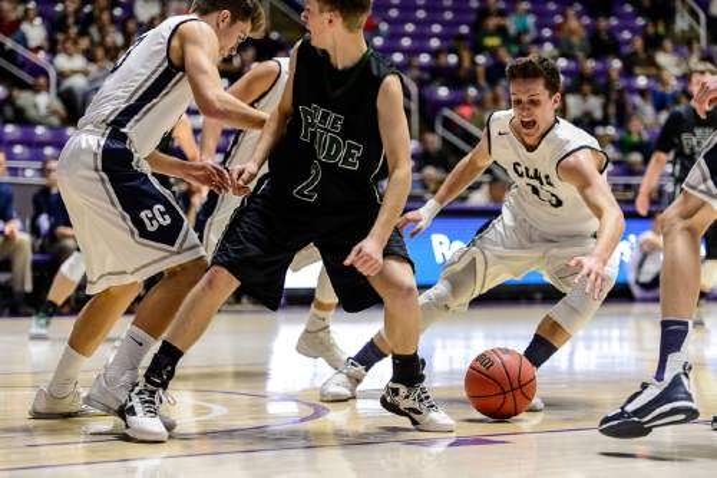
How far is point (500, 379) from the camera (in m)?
5.348
